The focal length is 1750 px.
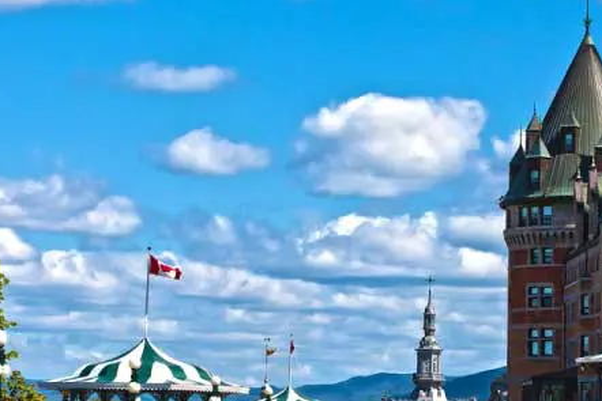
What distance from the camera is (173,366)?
233 ft

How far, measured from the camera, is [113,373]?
226 feet

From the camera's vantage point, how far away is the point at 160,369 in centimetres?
7033

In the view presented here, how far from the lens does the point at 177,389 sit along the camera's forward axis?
69.6 meters

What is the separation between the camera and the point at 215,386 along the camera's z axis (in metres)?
68.0

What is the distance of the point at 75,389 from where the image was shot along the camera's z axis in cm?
6954

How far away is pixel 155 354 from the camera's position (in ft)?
234

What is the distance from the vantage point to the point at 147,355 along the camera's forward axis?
71.0m
